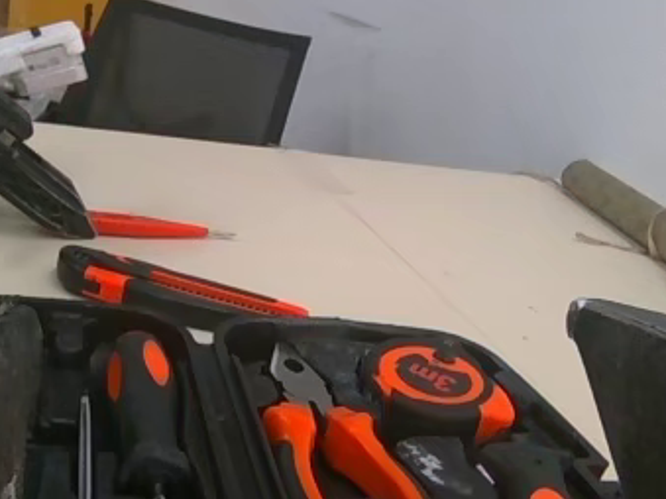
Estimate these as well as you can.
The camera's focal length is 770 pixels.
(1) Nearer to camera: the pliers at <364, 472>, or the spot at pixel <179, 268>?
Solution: The pliers at <364, 472>
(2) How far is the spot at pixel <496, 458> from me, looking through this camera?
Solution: Around 29.4 cm
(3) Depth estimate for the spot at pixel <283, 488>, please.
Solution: Around 24.4 cm
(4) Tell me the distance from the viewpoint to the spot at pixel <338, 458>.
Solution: Around 28.8 cm
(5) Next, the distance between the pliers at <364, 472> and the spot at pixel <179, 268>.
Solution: Around 21.6 cm
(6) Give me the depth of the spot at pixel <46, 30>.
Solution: Around 42.3 cm
